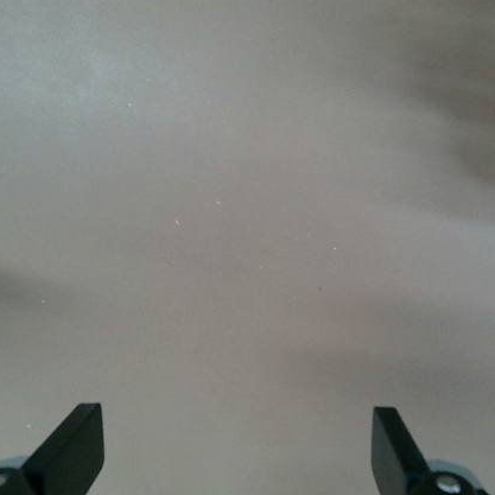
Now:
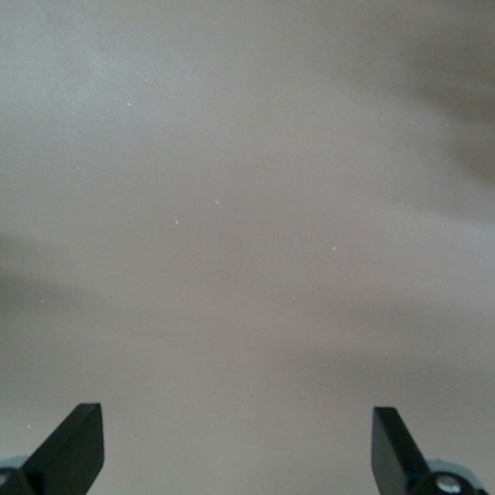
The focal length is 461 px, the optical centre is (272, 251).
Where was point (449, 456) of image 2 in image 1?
[449, 456]
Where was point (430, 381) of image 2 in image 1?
[430, 382]
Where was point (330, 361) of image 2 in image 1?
[331, 361]
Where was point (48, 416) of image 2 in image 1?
[47, 416]
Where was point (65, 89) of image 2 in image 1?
[66, 89]
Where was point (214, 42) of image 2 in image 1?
[215, 42]
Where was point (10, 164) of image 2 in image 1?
[10, 164]
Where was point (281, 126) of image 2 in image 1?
[282, 126]
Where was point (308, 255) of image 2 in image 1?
[308, 256]
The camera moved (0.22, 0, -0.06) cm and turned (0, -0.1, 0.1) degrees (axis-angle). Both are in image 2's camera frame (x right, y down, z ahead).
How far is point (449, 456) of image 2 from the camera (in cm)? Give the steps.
Same point in image 1: (449, 456)
Lens distortion: small
With the camera's turn undone = (449, 456) rotated by (0, 0.1, -0.1) degrees = (450, 456)
Disparity in x = 450 - 449 = 1 px, too small to triangulate
Depth ≈ 61.3 cm
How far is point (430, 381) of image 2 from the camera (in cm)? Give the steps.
Same point in image 1: (430, 382)
Lens distortion: small
With the camera's turn undone = (430, 382) rotated by (0, 0.1, -0.1) degrees = (431, 382)
Disparity in x = 431 - 430 = 1 px, too small to triangulate
Depth ≈ 59.3 cm
